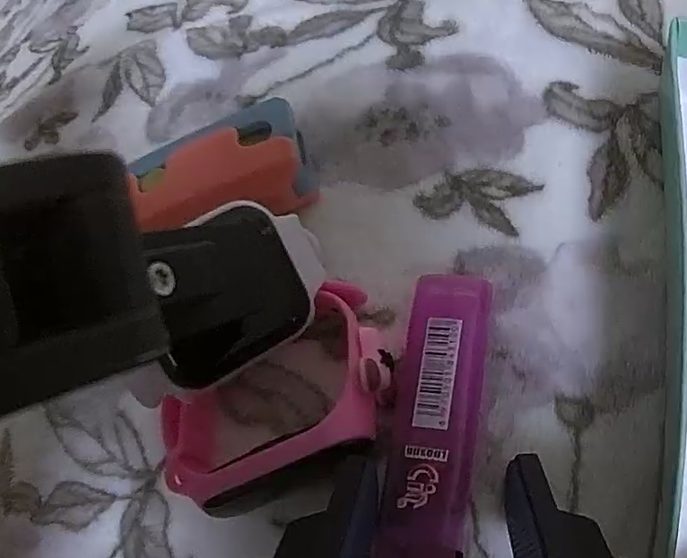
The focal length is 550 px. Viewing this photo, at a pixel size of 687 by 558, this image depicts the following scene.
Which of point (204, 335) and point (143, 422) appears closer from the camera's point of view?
point (204, 335)

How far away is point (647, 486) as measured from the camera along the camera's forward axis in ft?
0.35

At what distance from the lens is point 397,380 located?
0.441 ft

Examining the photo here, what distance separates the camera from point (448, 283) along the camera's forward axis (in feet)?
0.44

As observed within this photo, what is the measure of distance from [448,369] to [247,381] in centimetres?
5.8

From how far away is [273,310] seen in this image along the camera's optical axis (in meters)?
0.12

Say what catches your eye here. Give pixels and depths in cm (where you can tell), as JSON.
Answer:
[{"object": "magenta rectangular plastic case", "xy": [431, 447], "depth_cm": 11.7}, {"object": "teal-rimmed shallow box", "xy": [673, 231]}]

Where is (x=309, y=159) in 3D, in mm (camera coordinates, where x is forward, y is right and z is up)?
(177, -12, 39)

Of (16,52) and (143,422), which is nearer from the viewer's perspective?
(143,422)

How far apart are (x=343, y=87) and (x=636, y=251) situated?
0.11m

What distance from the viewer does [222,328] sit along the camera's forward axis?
114 millimetres

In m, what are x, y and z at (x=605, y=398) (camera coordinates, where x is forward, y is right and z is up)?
(0.119, 0.062, -0.028)

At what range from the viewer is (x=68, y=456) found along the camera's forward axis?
16.2 cm

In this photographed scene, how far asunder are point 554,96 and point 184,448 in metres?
0.15

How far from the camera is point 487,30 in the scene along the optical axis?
0.590ft

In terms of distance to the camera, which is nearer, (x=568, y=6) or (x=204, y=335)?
(x=204, y=335)

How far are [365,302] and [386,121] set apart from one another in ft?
0.21

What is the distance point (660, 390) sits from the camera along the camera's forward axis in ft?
0.38
